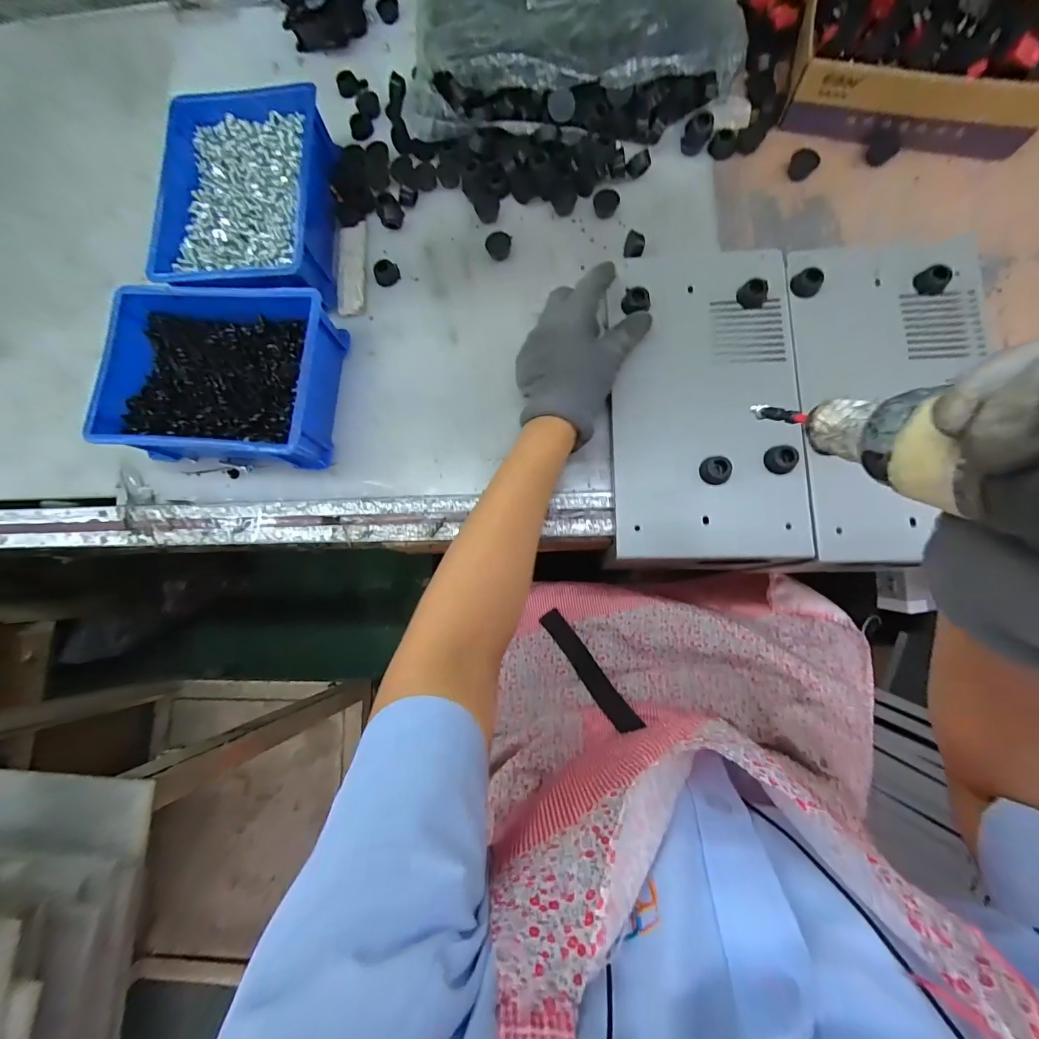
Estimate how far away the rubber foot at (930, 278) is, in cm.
37.3
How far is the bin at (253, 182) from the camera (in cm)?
43.8
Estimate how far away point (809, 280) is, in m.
0.373
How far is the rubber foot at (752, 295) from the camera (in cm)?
38.7
